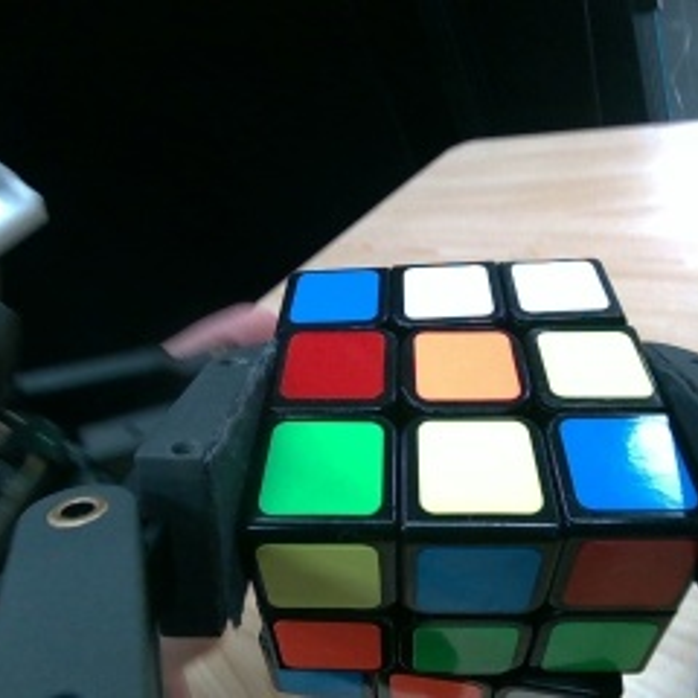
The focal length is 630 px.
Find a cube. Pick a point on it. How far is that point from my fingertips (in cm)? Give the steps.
Where the fingertips would meet: at (455, 385), depth ≈ 11.2 cm
Cube: at (466, 437), depth ≈ 8.4 cm
Forward = object depth − fingertip depth = 8.4 − 11.2 = -2.8 cm
Right of the fingertips ≈ -0.1 cm
Down from the fingertips ≈ 0.5 cm
Straight-line distance = √(forward² + right² + down²) = √((-2.8)² + (-0.1)² + 0.5²) = 2.8 cm
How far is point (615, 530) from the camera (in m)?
0.075
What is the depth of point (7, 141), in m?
0.824
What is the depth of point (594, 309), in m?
0.104
